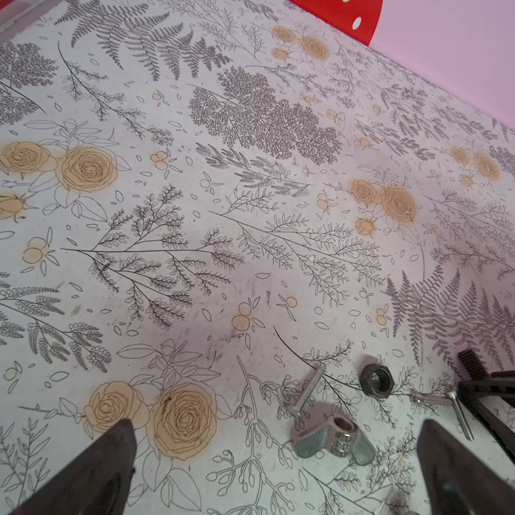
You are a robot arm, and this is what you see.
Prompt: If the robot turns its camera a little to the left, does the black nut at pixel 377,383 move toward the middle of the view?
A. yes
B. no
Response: B

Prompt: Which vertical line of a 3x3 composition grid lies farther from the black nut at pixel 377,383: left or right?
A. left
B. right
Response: A

